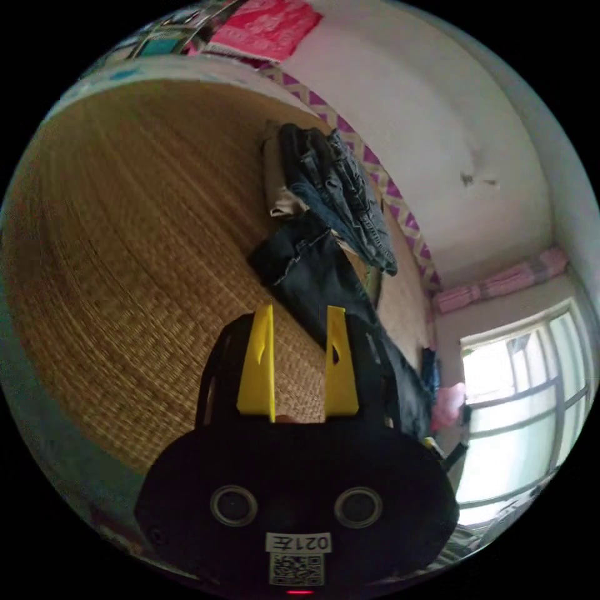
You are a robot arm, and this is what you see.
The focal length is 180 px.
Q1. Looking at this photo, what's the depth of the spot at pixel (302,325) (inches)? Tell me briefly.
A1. 10.3 inches, roughly.

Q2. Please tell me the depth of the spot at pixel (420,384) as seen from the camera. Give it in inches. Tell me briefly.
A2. The spot at pixel (420,384) sits about 27.7 inches away.

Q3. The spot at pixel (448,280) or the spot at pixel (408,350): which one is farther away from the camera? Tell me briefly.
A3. It's the spot at pixel (448,280).

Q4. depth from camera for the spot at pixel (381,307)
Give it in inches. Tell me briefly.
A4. Its depth is about 21.2 inches.

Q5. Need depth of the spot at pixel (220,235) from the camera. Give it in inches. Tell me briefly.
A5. Depth: 8.1 inches.

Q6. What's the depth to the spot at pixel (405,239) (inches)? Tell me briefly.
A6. Looks like 64.1 inches.

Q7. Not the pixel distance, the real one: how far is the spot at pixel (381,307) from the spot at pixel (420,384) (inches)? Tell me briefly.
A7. 20.7 inches

